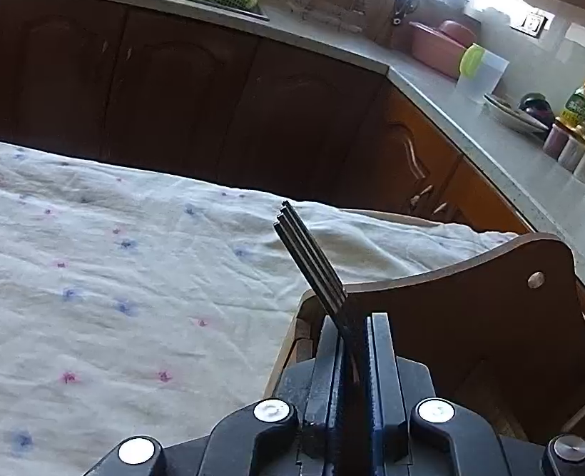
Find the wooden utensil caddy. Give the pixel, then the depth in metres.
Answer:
[489,318], 0.140 metres

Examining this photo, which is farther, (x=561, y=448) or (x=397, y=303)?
(x=397, y=303)

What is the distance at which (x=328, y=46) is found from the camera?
1.072m

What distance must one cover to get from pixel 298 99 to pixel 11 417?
3.549 feet

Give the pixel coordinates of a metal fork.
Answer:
[312, 262]

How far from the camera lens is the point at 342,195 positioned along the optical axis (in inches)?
49.88

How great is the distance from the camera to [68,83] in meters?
1.005

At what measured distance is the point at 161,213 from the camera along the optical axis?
37.0cm

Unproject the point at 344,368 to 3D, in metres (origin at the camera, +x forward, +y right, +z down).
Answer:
(0.103, 0.012, 0.032)

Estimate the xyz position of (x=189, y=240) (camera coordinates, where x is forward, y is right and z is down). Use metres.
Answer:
(0.357, -0.085, 0.002)

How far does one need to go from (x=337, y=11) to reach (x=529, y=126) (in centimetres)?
75.6

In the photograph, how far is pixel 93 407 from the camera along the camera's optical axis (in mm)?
215

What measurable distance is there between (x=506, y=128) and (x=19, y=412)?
111.9cm

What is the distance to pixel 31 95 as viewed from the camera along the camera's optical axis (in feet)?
3.273

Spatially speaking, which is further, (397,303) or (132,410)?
(132,410)

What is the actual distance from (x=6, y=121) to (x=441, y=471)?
132.0cm

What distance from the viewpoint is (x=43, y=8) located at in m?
0.871

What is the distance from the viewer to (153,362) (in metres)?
0.255

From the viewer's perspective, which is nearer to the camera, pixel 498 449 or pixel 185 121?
pixel 498 449
